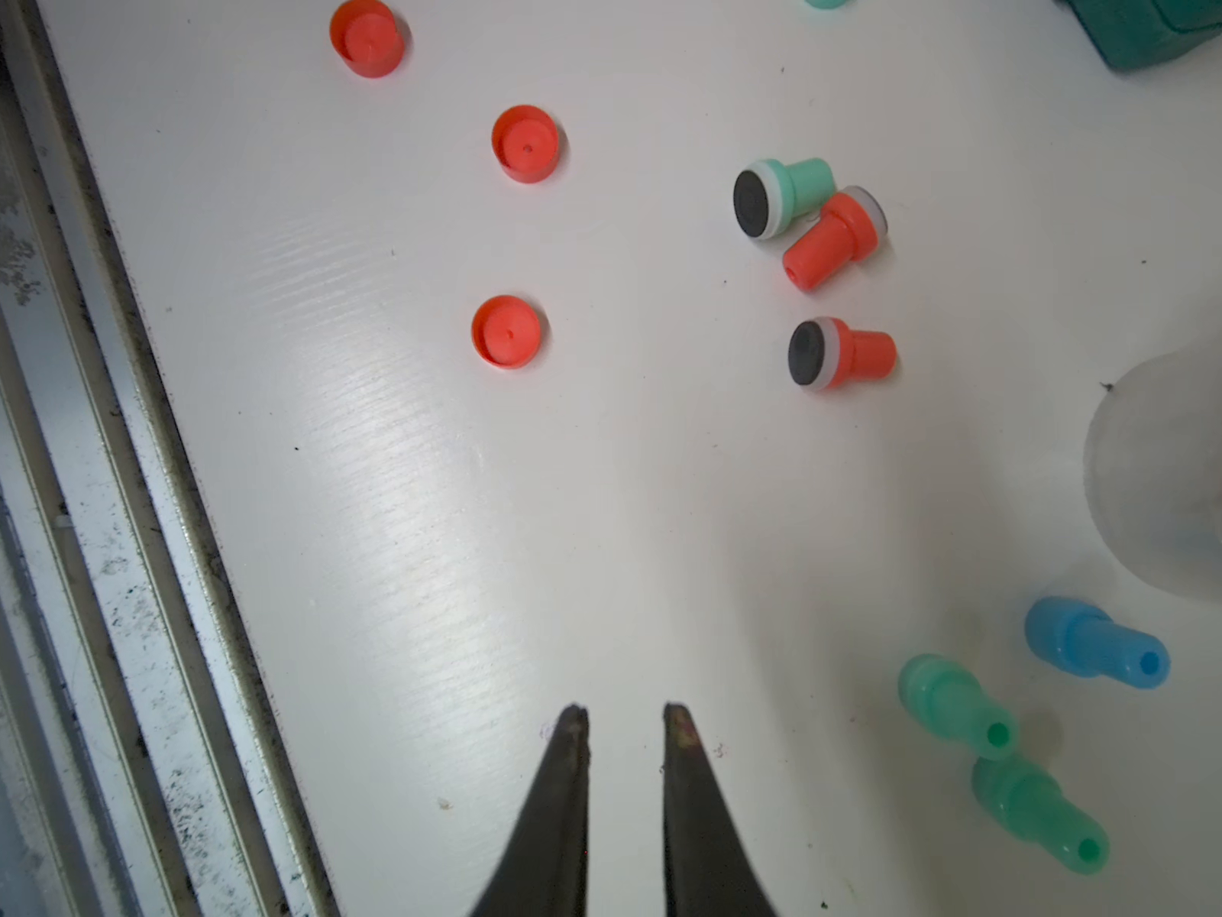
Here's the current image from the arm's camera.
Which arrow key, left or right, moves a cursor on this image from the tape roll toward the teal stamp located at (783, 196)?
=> left
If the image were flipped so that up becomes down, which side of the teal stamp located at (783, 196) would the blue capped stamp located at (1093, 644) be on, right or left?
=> right
